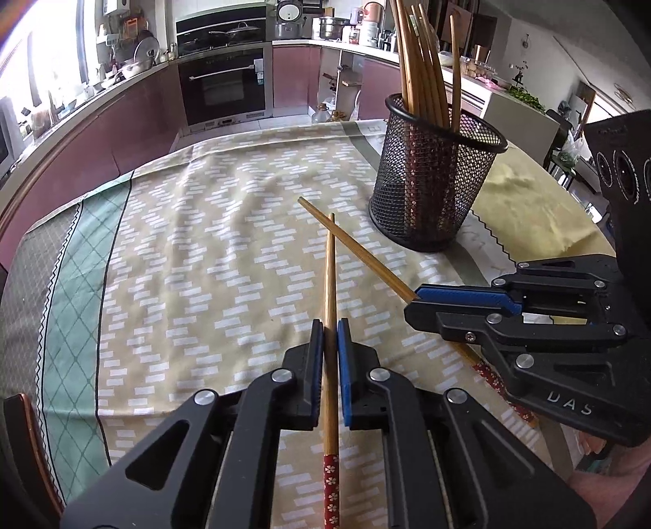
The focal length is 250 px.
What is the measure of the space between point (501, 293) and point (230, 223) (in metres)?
0.187

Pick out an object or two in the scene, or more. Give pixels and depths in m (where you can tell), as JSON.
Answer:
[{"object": "oven", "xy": [224, 86], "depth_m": 1.653}, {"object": "black mesh cup", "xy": [435, 187]}, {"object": "wooden chopstick", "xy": [330, 277], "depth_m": 0.144}, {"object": "beige patterned cloth", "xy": [204, 252], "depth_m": 0.168}]

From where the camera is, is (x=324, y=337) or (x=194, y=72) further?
(x=194, y=72)

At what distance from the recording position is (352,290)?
0.520 ft

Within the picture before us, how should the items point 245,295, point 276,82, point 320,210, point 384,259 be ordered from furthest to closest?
point 276,82 > point 320,210 > point 384,259 > point 245,295

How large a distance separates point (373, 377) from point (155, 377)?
124 mm

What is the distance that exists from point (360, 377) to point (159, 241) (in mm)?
183

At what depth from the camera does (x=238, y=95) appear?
177.9 centimetres

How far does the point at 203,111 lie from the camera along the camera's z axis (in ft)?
5.785

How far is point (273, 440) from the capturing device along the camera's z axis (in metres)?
0.055

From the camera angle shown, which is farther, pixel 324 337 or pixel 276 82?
pixel 276 82

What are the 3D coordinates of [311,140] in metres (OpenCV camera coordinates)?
(-0.021, -0.146, 0.275)

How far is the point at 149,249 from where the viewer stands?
16.4 cm

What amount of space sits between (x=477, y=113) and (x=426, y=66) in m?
0.637

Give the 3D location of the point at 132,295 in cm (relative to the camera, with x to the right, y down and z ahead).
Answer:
(-14.3, 2.3, 13.9)

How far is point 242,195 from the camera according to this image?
0.204 metres

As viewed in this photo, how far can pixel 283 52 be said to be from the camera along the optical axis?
1.566 m

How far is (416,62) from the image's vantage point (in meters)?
0.135
